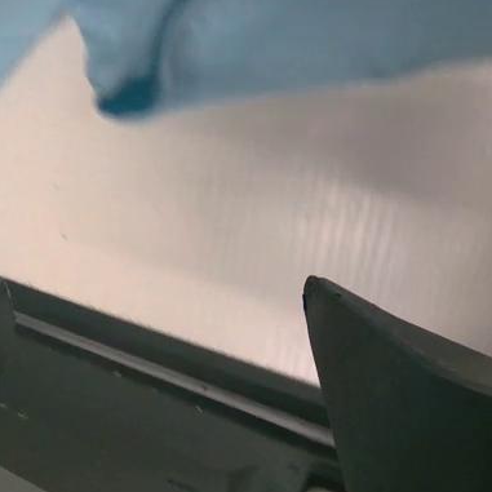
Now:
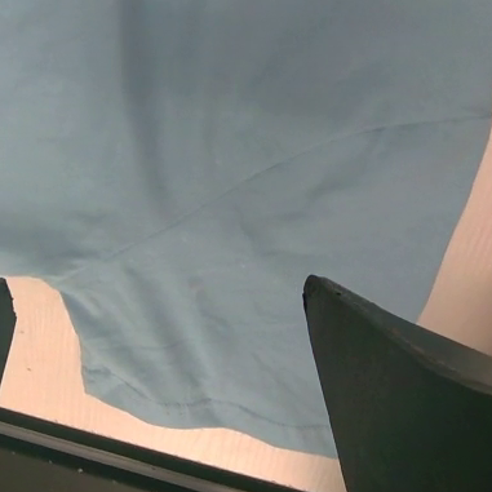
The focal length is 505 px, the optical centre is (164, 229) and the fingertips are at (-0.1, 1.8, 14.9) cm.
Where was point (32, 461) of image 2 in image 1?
[69, 363]
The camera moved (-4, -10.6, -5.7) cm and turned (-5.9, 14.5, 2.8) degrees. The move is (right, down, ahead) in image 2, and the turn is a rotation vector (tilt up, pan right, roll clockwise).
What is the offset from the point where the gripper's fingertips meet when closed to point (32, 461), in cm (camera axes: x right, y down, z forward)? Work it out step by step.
In image 1: (69, 363)
Lens distortion: small
With the camera's turn undone = (69, 363) rotated by (5.9, -14.5, -2.8) degrees = (-63, 325)
Parallax in y = 325 − 461 = -136 px
Pixels from centre = 325 − 229 = 96 px
Depth = (focal length × move down − pixels from centre × move ahead) ÷ parallax = (505 × (-10.6) − 96 × (-5.7)) ÷ (-136) = (-5353 − (-547.2)) ÷ (-136) = -4805.8 ÷ (-136) = 35.3 cm
Right of the camera ≈ -9.3 cm
Down from the camera ≈ 16.4 cm
Offset = (right, down, depth) − fingertips = (-9.3, 16.4, 35.3) − (-0.1, 1.8, 14.9) = (-9.2, 14.6, 20.4) cm
If I closed now, would that point be between the fingertips? no
